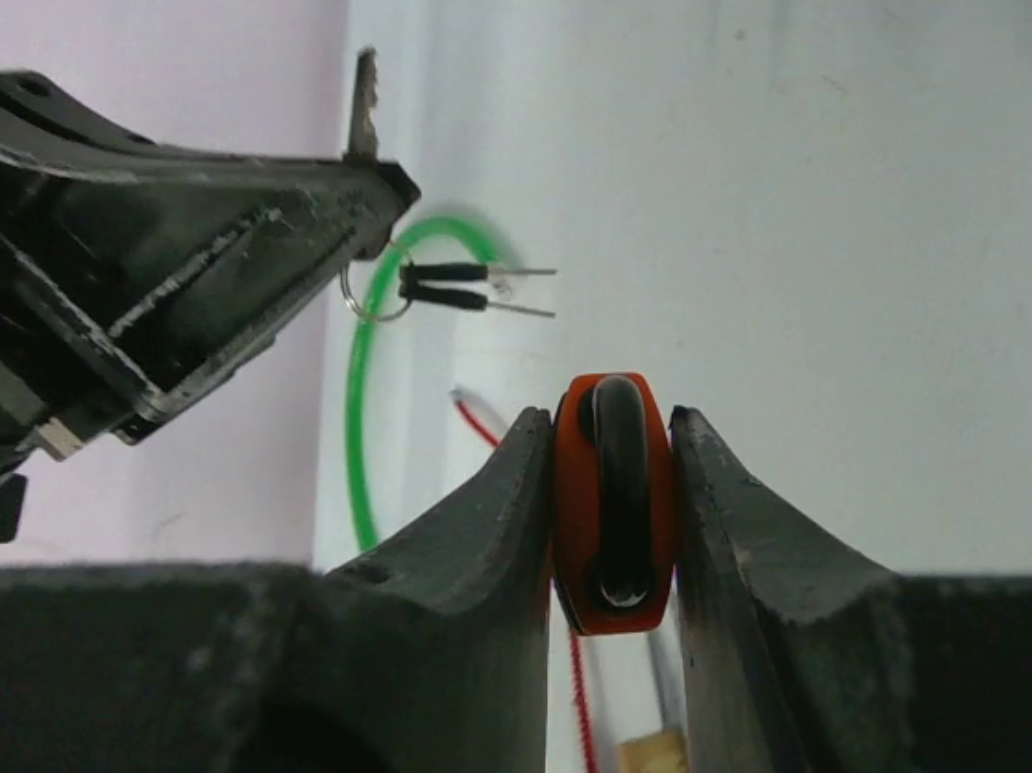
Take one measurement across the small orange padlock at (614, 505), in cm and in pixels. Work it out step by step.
Physical span: about 3.9 cm
Edge pixels: (614, 374), (614, 633)
Span in pixels = 633 - 374 = 259 px
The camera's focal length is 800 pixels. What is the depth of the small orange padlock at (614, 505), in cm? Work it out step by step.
Distance from the camera = focal length * physical span / span in pixels = 800 * 3.9 / 259 = 12.0 cm
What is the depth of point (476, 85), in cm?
50.7
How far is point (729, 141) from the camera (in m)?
0.319
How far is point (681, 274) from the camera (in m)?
0.340
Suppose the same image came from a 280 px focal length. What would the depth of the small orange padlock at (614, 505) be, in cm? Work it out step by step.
Distance from the camera = focal length * physical span / span in pixels = 280 * 3.9 / 259 = 4.2 cm
